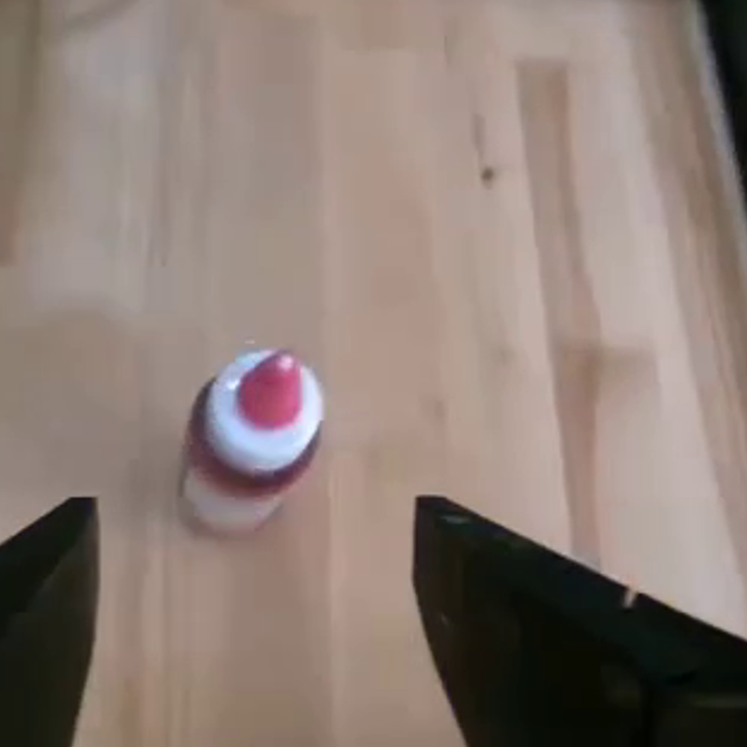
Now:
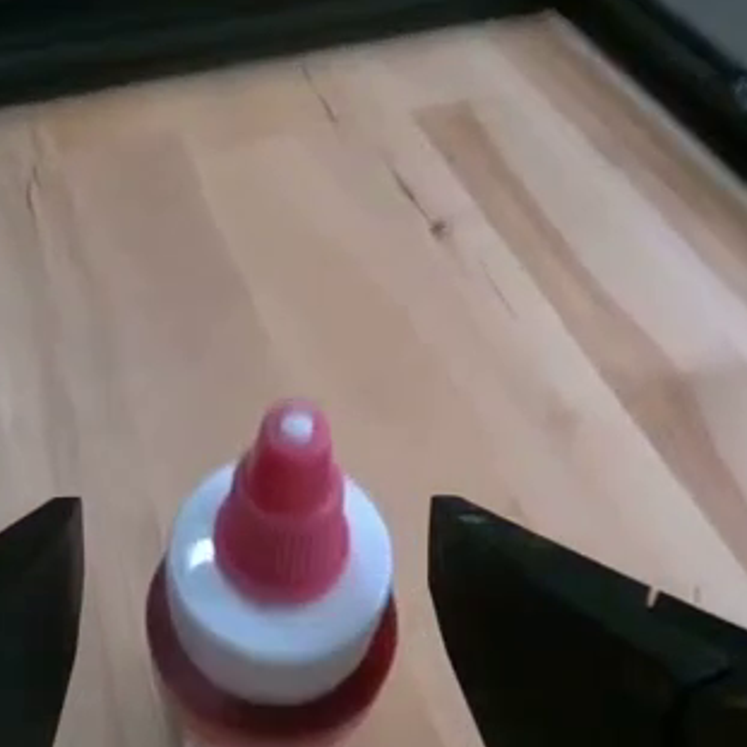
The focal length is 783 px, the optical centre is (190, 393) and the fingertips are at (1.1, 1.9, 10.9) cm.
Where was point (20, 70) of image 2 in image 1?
out of view
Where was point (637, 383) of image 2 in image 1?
[568, 342]
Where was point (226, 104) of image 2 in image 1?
out of view
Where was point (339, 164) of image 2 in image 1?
[436, 90]
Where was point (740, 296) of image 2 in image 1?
[681, 301]
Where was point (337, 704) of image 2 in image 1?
[268, 478]
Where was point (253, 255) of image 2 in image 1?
[337, 149]
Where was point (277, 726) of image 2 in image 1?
[239, 479]
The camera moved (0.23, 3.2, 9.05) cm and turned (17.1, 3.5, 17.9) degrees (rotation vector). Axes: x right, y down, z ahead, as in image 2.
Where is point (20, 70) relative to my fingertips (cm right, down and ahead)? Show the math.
Same point in image 1: out of view, so can't triangulate
Estimated depth ≈ 30.9 cm
Right of the camera = (x - centre x) · depth / focal length = (20 - 190) · 30.9 / 783 = -6.7 cm
Down from the camera = (y - centre y) · depth / focal length = (70 - 393) · 30.9 / 783 = -12.7 cm
Offset = (right, down, depth) - fingertips = (-6.7, -12.7, 30.9) - (1.1, 1.9, 10.9) = (-7.8, -14.6, 20.0) cm
Is that point where the fingertips would close? no
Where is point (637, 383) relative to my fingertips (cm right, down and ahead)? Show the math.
Same point in image 1: (568, 342)
Lens distortion: small
Corrected for the turn = (568, 342) rotated by (-17.1, -3.5, -17.9) degrees = (515, 468)
Shift in x = 515 - 637 = -122 px
Pixels from centre = 515 - 190 = 325 px
Depth = (focal length · move right - pixels from centre · move ahead) / shift = (783 · 0.23 - 325 · 9.05) / (-122) = (180.09 - 2941.25) / (-122) = -2761.16 / (-122) = 22.6 cm
Right of the camera = (x - centre x) · depth / focal length = (637 - 190) · 22.6 / 783 = 12.9 cm
Down from the camera = (y - centre y) · depth / focal length = (383 - 393) · 22.6 / 783 = -0.3 cm
Offset = (right, down, depth) - fingertips = (12.9, -0.3, 22.6) - (1.1, 1.9, 10.9) = (11.8, -2.2, 11.7) cm
Is that point where the fingertips would close? no
